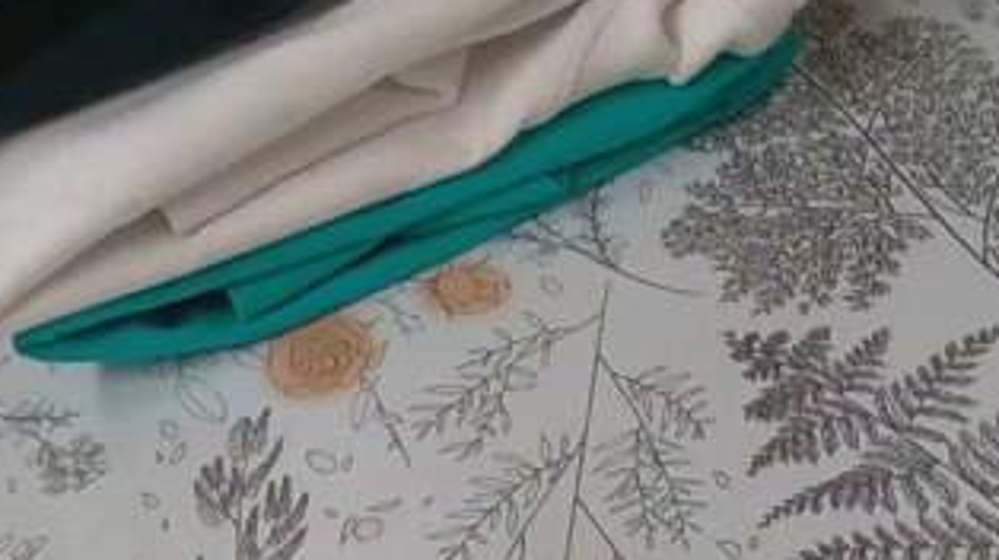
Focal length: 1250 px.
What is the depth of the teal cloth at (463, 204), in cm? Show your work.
Real span ≈ 19.2 cm
Edge pixels: (82, 362), (784, 72)
Span in pixels = √((784 - 82)² + (362 - 72)²) = 760 px
Depth = focal length × real span / span in pixels = 1250 × 19.2 / 760 = 31.6 cm
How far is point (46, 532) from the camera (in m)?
0.28
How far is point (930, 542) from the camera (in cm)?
22.4
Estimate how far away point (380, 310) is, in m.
0.31
